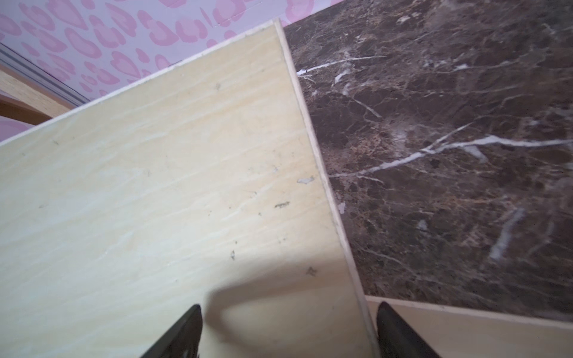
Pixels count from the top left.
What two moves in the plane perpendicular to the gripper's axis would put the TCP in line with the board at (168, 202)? 6.6 centimetres to the left; 3.1 centimetres up.
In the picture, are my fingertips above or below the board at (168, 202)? Below.
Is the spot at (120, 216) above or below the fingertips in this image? Above.
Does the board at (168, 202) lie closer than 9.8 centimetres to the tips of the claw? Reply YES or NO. YES.
